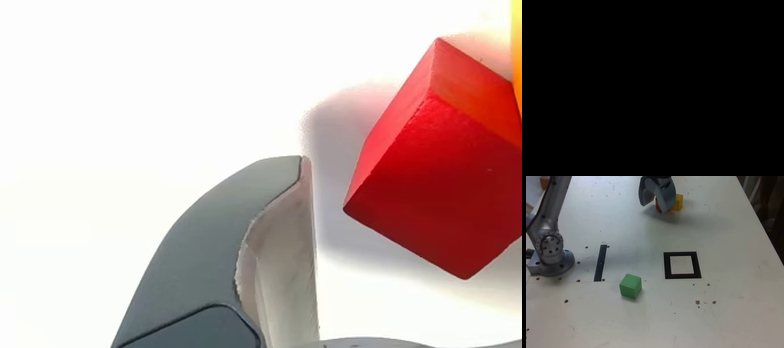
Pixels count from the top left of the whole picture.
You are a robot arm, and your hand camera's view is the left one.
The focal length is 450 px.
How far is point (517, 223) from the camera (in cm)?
10.4
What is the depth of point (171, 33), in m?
0.144
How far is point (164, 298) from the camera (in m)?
0.077
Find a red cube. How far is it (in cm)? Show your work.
Pixel: (454, 185)
Edges: (411, 249), (514, 99)
Size in pixels = sqrt((514 - 411)^2 + (249 - 99)^2) = 182 px
Physical size ≈ 4.5 cm
Depth = focal length * physical size / size in pixels = 450 * 4.5 / 182 = 11.1 cm
